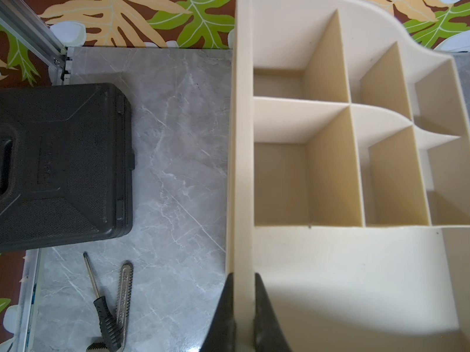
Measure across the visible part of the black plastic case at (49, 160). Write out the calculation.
Physical span ≈ 22.7 cm
Opposite edges: (45, 87), (54, 245)
Apparent span = sqrt((54 - 45)^2 + (245 - 87)^2) = 158 px
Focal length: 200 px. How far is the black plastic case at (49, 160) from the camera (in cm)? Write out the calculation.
Distance = focal length * physical span / apparent span = 200 * 22.7 / 158 = 28.7 cm
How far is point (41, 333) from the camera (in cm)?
29.8
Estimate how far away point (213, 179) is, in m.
0.365
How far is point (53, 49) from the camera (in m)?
0.390
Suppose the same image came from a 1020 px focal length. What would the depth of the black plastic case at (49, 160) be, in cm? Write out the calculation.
Distance = focal length * physical span / apparent span = 1020 * 22.7 / 158 = 146.5 cm
